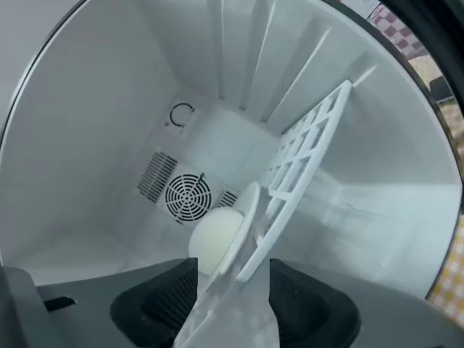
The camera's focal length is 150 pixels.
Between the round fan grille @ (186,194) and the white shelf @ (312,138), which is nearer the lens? white shelf
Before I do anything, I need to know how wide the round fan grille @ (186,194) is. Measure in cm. 8.3
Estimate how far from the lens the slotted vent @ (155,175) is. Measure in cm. 25.5
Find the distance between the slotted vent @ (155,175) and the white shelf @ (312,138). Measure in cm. 24.9
